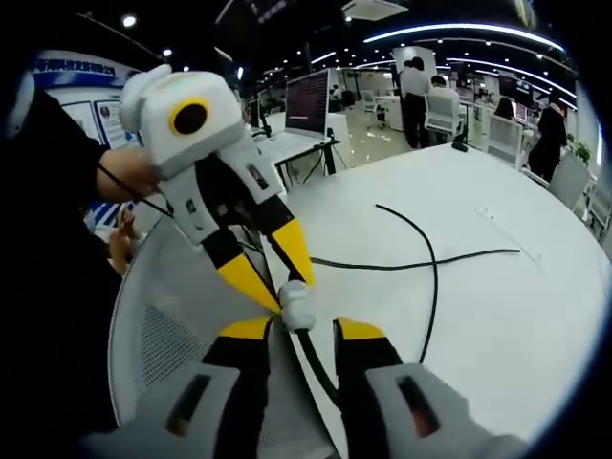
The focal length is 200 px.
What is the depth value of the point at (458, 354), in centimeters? Roughly 19.9 centimeters.
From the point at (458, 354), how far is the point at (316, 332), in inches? Approximately 9.5 inches.
